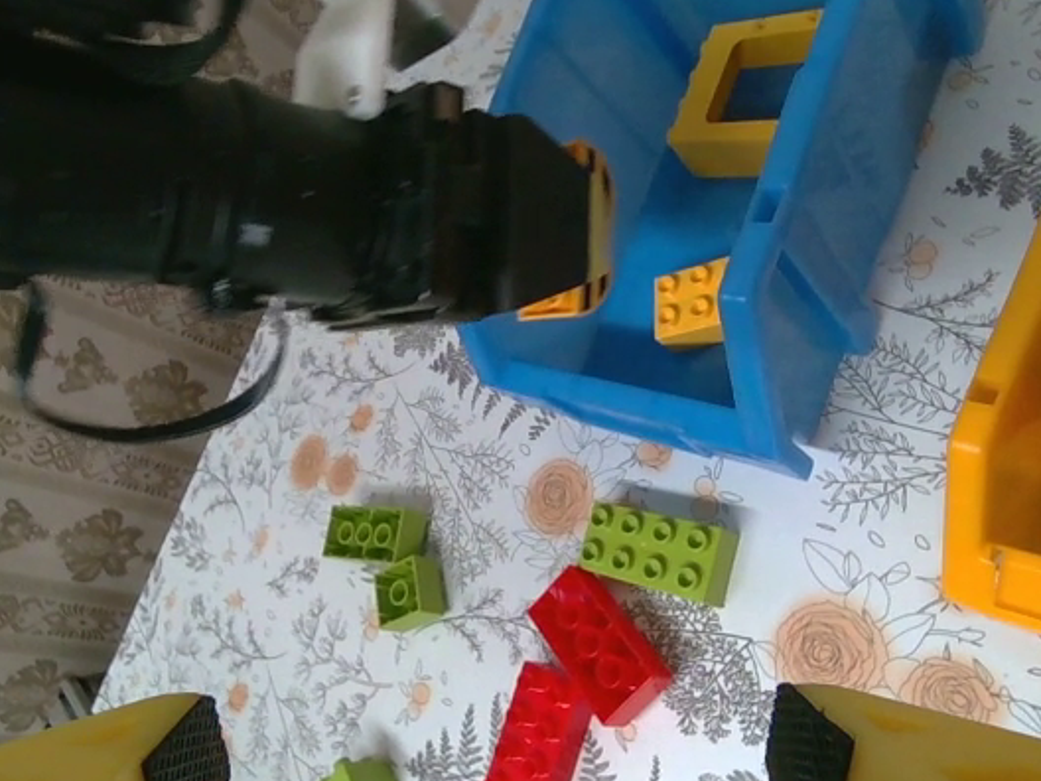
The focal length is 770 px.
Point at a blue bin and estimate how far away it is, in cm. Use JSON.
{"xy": [606, 52], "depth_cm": 36.1}
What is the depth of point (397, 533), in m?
0.426
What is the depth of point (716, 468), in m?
0.341
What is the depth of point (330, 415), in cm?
53.8
